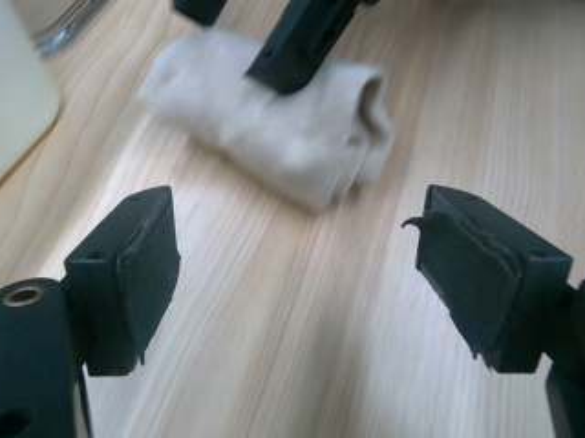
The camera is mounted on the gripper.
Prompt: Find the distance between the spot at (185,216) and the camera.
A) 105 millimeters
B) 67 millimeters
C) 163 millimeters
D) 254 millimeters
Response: C) 163 millimeters

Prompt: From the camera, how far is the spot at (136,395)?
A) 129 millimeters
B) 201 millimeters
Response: A) 129 millimeters

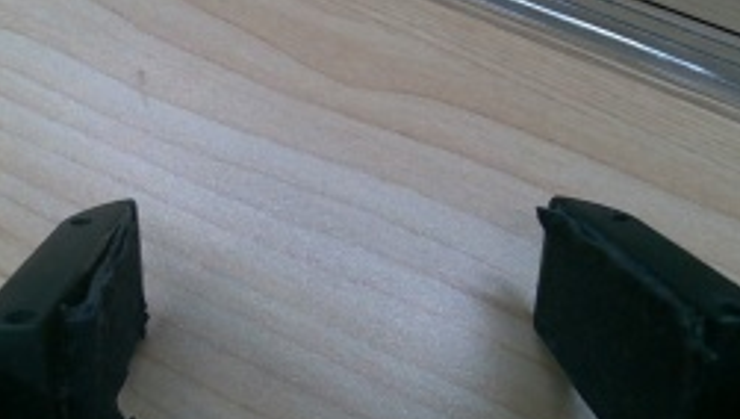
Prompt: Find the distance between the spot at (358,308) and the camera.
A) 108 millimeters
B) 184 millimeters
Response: A) 108 millimeters

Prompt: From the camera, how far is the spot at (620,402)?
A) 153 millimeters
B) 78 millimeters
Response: B) 78 millimeters

